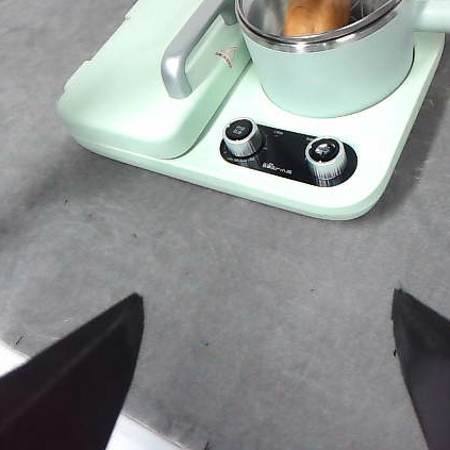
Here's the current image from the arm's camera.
- To help someone find the knob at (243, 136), should I tell them to look right of the orange-brown potato in the image?
Options: no | yes
- no
- If you crop this photo from the bottom edge upward, is the orange-brown potato the last of the two to be cut away, compared with the knob?
Options: no | yes
- yes
- Taking the top-left corner as the origin, which would have the minimum y pixel coordinate, the knob or the orange-brown potato?
Options: the orange-brown potato | the knob
- the orange-brown potato
- Nudge the knob a little leftward in the picture: are the orange-brown potato and the knob then closer together or further apart?
Options: further apart | closer together
- further apart
